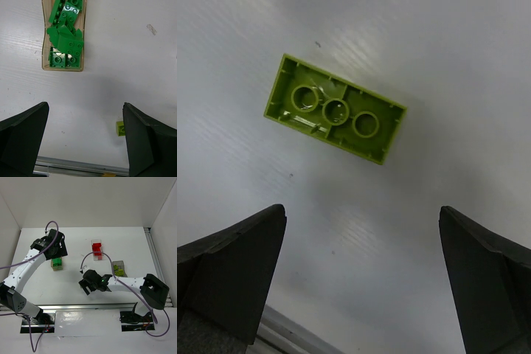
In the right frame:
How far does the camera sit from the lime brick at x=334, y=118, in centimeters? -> Approx. 14.8 cm.
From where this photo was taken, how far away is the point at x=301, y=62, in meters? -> Approx. 0.136 m.
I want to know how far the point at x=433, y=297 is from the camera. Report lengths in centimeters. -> Approx. 19.6 cm.
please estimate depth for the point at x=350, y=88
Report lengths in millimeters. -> Approx. 145 mm.
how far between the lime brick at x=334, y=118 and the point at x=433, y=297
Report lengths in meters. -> Approx. 0.139 m.
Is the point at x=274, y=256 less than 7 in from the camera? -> Yes.
